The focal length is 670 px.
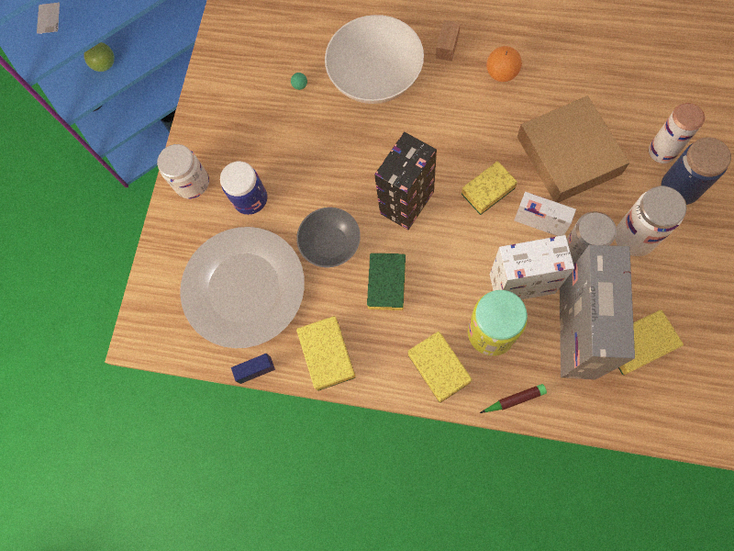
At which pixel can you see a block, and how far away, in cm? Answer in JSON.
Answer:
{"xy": [448, 40], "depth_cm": 132.6}

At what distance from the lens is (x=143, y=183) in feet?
7.171

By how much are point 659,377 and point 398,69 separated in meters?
0.764

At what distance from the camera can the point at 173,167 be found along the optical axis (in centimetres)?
121.6

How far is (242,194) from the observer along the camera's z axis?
3.937 ft

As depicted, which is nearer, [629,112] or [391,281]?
[391,281]

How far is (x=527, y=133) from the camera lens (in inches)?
48.84

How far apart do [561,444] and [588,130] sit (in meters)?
0.977

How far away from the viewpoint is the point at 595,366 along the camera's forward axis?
1.031 metres

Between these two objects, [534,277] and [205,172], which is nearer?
[534,277]

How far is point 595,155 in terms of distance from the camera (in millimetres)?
1218

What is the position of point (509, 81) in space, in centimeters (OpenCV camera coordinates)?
(28.4, -38.7, 133.2)

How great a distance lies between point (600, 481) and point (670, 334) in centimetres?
84.2

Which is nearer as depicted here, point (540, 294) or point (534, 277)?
point (534, 277)

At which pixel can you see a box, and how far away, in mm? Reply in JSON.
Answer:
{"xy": [405, 180], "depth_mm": 1095}

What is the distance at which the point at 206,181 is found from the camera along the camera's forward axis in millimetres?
1295

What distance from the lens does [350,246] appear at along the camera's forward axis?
1243 mm

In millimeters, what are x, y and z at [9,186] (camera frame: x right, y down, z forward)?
(-1185, -294, 2217)

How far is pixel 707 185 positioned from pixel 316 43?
79.9cm

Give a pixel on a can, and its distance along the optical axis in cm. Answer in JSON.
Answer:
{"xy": [676, 132], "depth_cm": 115.3}

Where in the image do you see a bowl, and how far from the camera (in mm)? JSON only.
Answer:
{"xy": [374, 59], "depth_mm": 1364}
